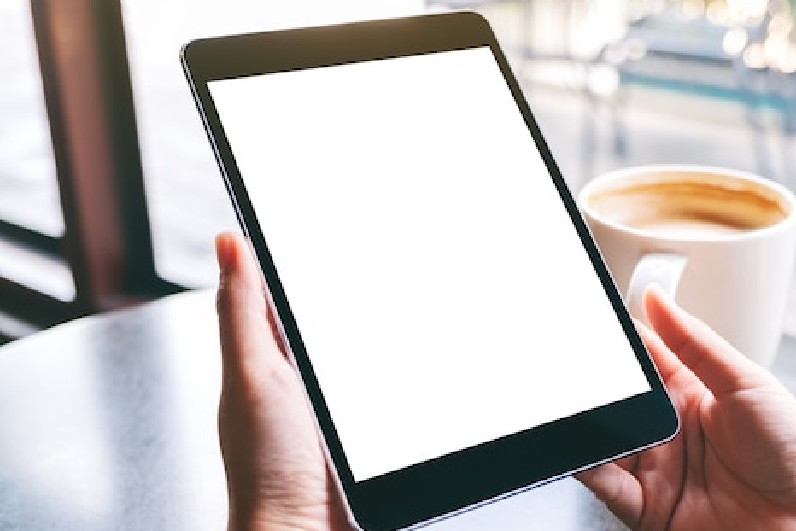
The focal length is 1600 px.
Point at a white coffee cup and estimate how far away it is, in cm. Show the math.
Pixel: (701, 245)
Edges: (588, 183), (788, 292)
Size in the image = sqrt((788 - 588)^2 + (292 - 183)^2) = 228 px
Physical size ≈ 10.2 cm
Depth = focal length * physical size / size in the image = 1600 * 10.2 / 228 = 71.6 cm
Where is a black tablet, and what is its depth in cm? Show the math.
Pixel: (424, 263)
Edges: (291, 33), (547, 478)
Size in the image = sqrt((547 - 291)^2 + (478 - 33)^2) = 513 px
Physical size ≈ 19.8 cm
Depth = focal length * physical size / size in the image = 1600 * 19.8 / 513 = 61.8 cm
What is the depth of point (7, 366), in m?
0.787
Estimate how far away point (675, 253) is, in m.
0.697
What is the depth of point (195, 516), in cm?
67.0
